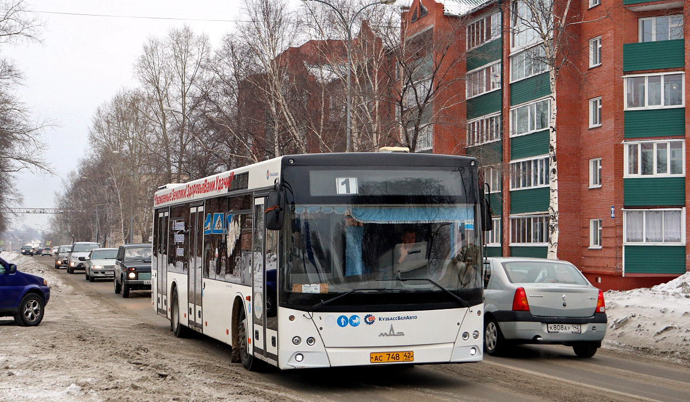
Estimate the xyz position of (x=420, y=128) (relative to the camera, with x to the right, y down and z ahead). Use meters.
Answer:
(2.83, -2.70, 30.61)

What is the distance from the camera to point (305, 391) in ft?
30.1

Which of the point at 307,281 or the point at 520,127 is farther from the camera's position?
the point at 520,127

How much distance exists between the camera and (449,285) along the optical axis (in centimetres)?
934

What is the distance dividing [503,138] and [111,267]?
20465 millimetres

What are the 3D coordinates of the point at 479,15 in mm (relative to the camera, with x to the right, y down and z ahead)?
(7219, -10002, 43969)

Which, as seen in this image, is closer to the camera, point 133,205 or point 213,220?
point 213,220

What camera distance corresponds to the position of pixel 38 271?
4453 cm

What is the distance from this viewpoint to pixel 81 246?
50062 mm

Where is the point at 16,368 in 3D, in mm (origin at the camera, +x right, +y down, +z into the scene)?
(-4176, 2130, 10391)

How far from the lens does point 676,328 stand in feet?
48.6

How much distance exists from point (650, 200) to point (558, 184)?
4.79 m

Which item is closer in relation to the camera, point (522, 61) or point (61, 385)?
point (61, 385)

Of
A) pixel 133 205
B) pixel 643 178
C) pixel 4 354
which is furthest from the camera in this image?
pixel 133 205

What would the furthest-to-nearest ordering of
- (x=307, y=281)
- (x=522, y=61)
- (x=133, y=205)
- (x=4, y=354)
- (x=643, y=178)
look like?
(x=133, y=205), (x=522, y=61), (x=643, y=178), (x=4, y=354), (x=307, y=281)

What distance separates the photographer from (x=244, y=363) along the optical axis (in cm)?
1094

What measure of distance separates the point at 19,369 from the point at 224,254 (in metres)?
3.12

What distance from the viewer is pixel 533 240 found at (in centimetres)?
3941

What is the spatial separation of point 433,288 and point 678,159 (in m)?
27.3

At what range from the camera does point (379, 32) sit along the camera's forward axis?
3400 centimetres

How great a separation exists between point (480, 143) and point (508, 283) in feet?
97.1

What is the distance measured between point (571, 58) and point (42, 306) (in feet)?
88.8

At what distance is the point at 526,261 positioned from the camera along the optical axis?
13.2 metres
